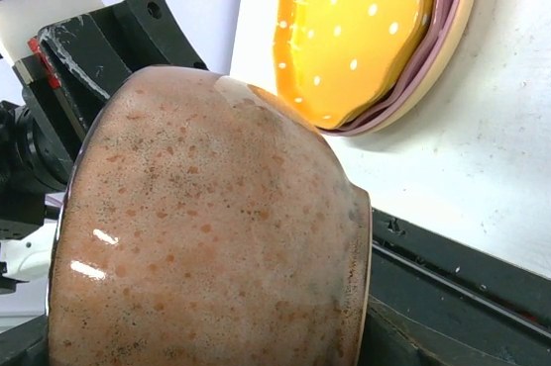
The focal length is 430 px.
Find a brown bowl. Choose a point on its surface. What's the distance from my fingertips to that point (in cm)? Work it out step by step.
Where the fingertips would meet: pixel (225, 289), depth ≈ 14.9 cm
Brown bowl: pixel (207, 291), depth ≈ 8.5 cm
Forward = object depth - fingertip depth = 8.5 - 14.9 = -6.4 cm
Right of the fingertips ≈ -0.2 cm
Down from the fingertips ≈ -0.7 cm
Distance = √(forward² + right² + down²) = √((-6.4)² + (-0.2)² + (-0.7)²) = 6.4 cm
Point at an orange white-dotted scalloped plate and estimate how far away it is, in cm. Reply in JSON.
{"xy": [344, 40], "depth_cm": 35.2}
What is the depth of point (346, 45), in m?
0.35
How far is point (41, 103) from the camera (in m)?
0.18
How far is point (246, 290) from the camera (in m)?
0.09
